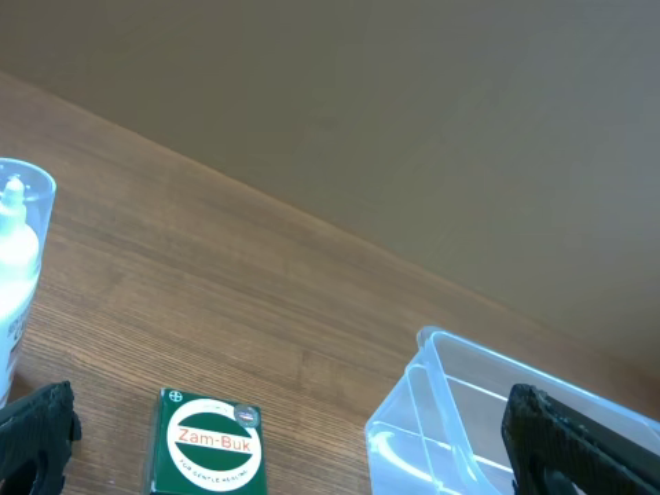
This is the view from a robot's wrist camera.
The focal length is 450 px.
The camera's distance to point 304,432 comes out to 315 mm.
The depth at point 154,125 is 559 mm.
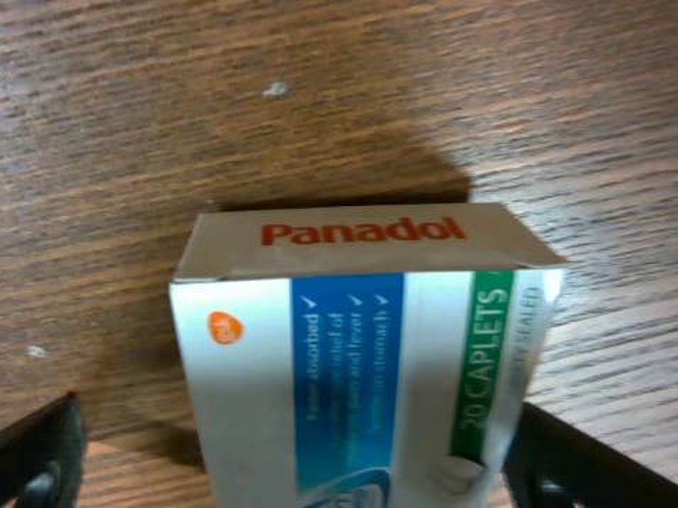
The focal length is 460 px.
The camera's distance to point 125,199 comes out to 72 mm.
The depth at point 175,440 is 97 mm.
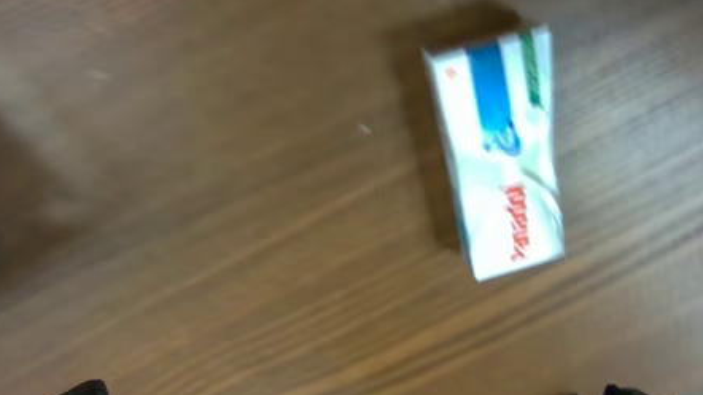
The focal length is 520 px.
The camera's distance to point 277,219 comes out to 269 mm.
The depth at point 374,75 is 242 mm.
